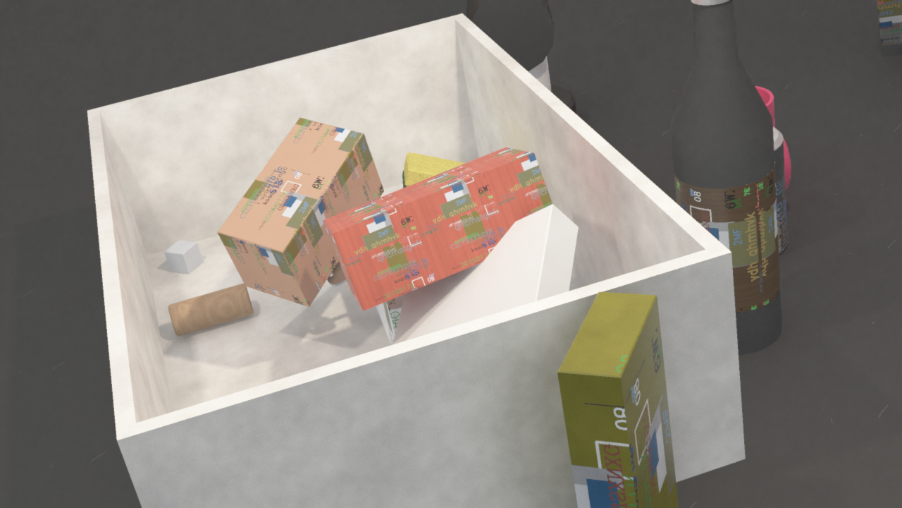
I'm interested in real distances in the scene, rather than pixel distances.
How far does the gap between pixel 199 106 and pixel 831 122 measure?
668 mm

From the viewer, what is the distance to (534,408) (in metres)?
0.809

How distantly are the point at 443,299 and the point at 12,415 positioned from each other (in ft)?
1.398

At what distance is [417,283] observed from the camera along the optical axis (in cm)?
92.2

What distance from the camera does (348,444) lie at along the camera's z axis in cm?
78.0

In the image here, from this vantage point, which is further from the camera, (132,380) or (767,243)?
(767,243)

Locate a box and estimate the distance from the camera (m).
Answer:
(435, 225), 0.919 m

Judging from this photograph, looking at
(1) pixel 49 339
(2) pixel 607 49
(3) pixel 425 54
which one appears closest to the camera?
(1) pixel 49 339

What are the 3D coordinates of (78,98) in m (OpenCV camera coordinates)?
(-0.545, -0.228, 1.817)

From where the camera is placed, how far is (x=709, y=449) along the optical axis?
34.19 inches

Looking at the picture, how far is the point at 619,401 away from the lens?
0.709 metres

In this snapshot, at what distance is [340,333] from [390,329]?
0.090 m

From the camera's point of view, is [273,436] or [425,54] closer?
[273,436]

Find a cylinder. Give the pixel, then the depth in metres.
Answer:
(210,309), 1.148 metres

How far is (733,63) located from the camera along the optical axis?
2.952 feet

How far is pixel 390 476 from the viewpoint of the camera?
2.624ft

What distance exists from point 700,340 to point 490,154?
0.869 feet

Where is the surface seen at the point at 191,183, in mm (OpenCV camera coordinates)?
(-272, -74, 1300)

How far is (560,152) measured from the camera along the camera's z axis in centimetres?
106.7
